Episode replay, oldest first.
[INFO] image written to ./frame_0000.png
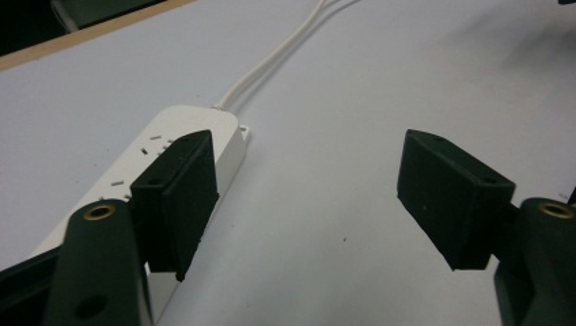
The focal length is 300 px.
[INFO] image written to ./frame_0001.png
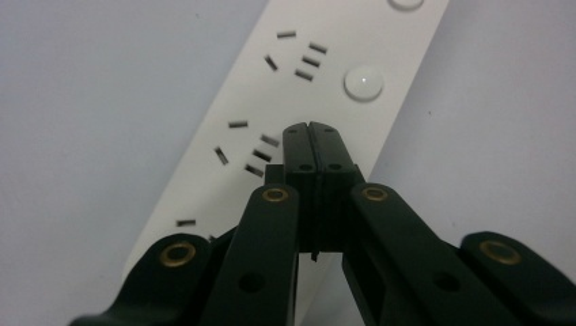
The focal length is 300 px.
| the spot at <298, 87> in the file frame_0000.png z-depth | 0.30 meters |
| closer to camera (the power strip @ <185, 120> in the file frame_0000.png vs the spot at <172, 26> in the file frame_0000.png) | the power strip @ <185, 120> in the file frame_0000.png |
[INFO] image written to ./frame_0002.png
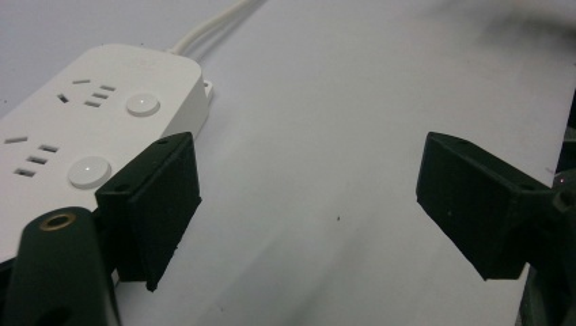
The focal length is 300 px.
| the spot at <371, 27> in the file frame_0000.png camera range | 0.38 meters |
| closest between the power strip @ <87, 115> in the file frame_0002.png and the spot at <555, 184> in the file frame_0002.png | the power strip @ <87, 115> in the file frame_0002.png |
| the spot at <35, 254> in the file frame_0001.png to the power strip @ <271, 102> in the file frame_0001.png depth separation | 0.03 meters |
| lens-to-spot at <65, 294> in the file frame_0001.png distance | 0.14 meters |
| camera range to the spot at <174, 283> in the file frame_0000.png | 0.17 meters |
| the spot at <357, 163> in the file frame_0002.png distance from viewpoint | 0.18 meters |
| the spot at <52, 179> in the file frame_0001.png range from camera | 0.15 meters |
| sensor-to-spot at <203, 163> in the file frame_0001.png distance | 0.11 meters |
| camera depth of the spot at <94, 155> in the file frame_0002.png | 0.12 meters |
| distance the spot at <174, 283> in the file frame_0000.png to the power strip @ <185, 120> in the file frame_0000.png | 0.11 meters |
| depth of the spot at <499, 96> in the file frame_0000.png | 0.27 meters |
